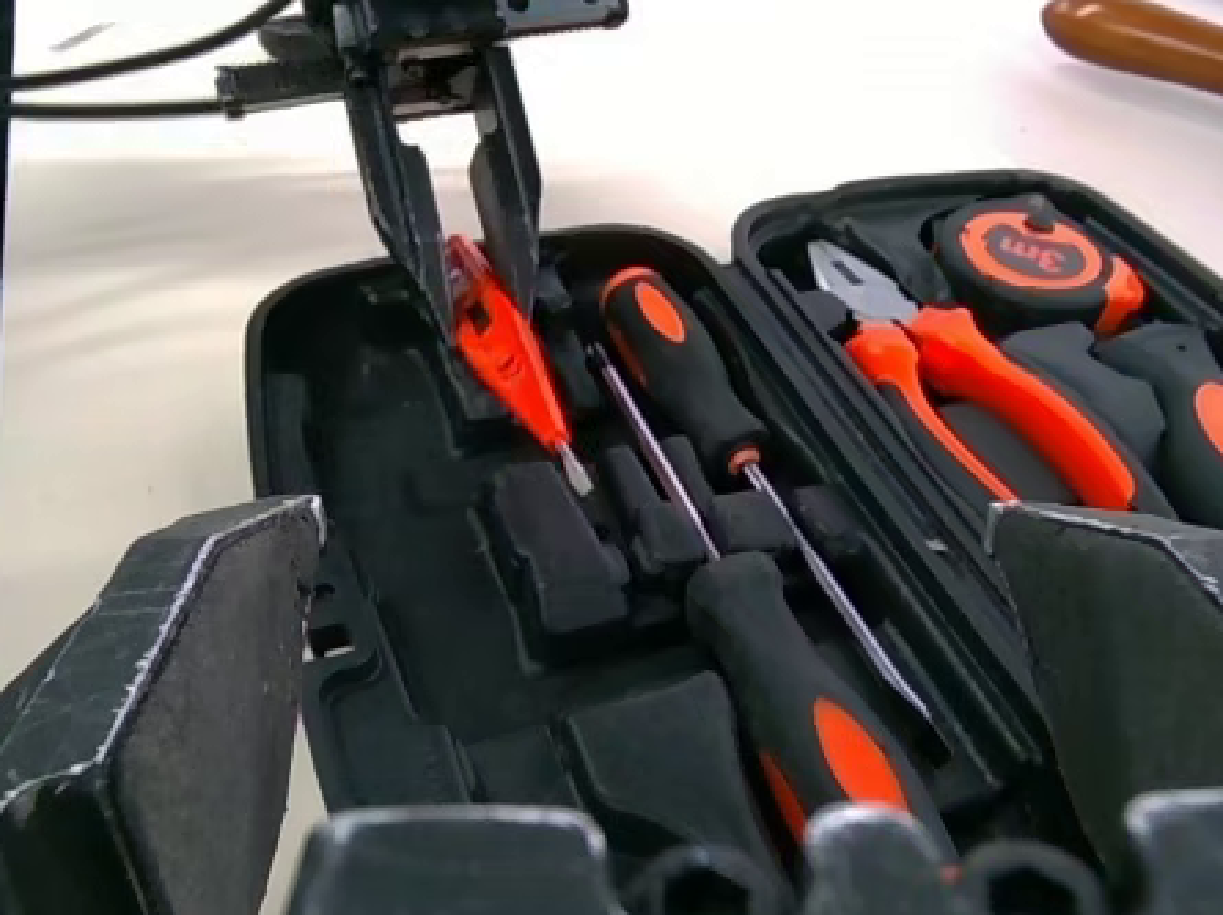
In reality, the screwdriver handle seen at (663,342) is 0.9 inches wide.
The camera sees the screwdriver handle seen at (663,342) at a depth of 12.0 inches.
